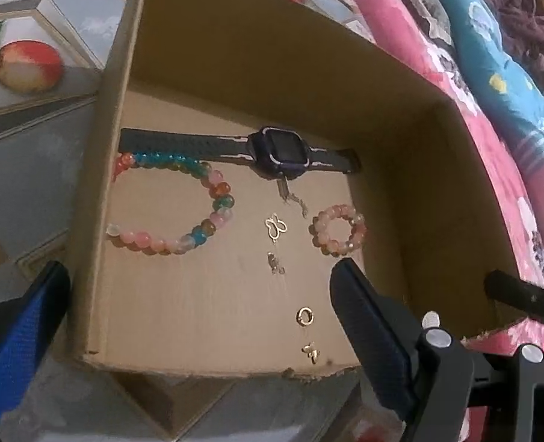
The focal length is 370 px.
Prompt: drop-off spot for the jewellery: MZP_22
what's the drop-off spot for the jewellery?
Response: MZP_22

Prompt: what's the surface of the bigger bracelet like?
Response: round, multicoloured beads

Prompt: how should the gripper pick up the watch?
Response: grip it gently by the strap so the screen doesn't get scratched.

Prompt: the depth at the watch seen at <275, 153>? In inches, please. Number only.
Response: 10.9

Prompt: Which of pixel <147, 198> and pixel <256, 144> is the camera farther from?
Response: pixel <256, 144>

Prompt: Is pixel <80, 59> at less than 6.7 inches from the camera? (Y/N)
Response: N

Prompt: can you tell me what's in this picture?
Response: an open cardboard box holding a dark watch, two beaded bracelets and a few small pieces of jewellery, with black gripper parts at the edges.

